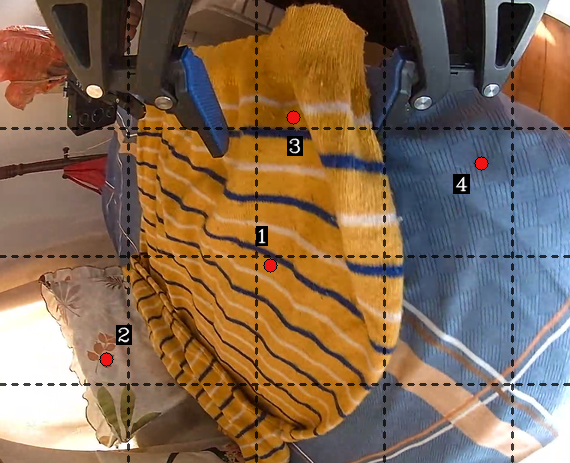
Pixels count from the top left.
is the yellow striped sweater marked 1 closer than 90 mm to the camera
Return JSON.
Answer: {"estimate": false}
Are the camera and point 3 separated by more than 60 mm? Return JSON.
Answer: {"estimate": true}
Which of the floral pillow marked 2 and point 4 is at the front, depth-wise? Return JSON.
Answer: {"estimate": "point 4"}
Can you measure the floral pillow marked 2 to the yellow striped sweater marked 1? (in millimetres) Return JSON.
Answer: {"estimate_mm": 459}
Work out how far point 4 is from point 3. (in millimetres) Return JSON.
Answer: {"estimate_mm": 88}
